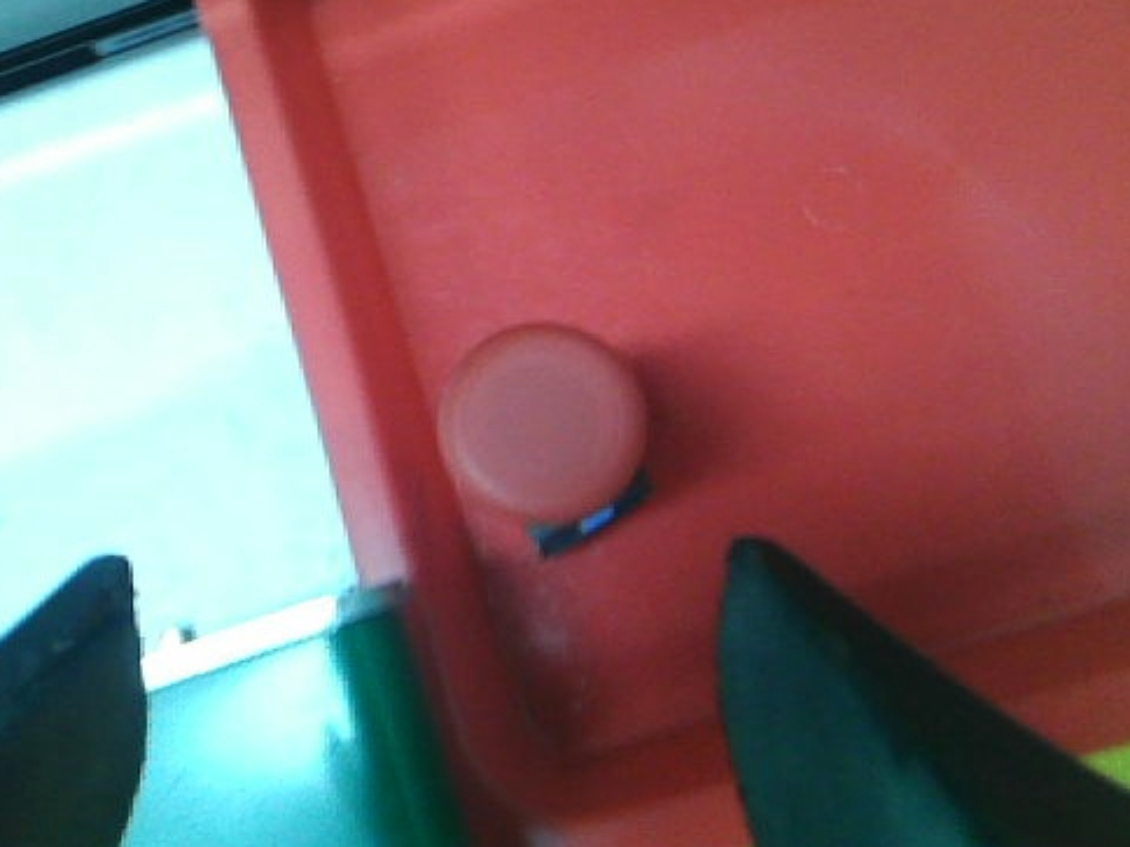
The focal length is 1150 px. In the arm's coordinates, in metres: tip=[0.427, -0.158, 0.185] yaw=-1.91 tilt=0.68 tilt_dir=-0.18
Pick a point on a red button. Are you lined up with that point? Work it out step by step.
Red button: pixel (542, 407)
Where the gripper would land if it went straight down: (547, 668)
Gap right in the image ≈ 0.007 m
Gap up in the image ≈ 0.044 m
Image right, in the arm's axes = (cos(yaw), sin(yaw)) = (cos(-1.91), sin(-1.91)) = (-0.333, -0.943)
Image up, in the arm's axes = (-sin(yaw), cos(yaw)) = (0.943, -0.333)
Move = gap right · image right + gap up · image up = 0.007 · (-0.333, -0.943) + 0.044 · (0.943, -0.333) = (0.039, -0.021) m
Target = tip + move = (0.427, -0.158) + (0.039, -0.021) = (0.466, -0.179) m
Length of the move = √(0.039² + (-0.021)²) = 0.044 m
Lined up (within 0.02 m)? 0.044 ≥ 0.02, so no
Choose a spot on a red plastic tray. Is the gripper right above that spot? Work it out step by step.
Red plastic tray: pixel (797, 110)
Where the gripper would land if it went straight down: (547, 668)
Gap right in the image ≈ 0.071 m
Gap up in the image ≈ 0.134 m
Image right, in the arm's axes = (cos(yaw), sin(yaw)) = (cos(-1.91), sin(-1.91)) = (-0.333, -0.943)
Image up, in the arm's axes = (-sin(yaw), cos(yaw)) = (0.943, -0.333)
Move = gap right · image right + gap up · image up = 0.071 · (-0.333, -0.943) + 0.134 · (0.943, -0.333) = (0.103, -0.112) m
Target = tip + move = (0.427, -0.158) + (0.103, -0.112) = (0.530, -0.270) m
Length of the move = √(0.103² + (-0.112)²) = 0.152 m
Lined up (within 0.02 m)? 0.152 ≥ 0.02, so no
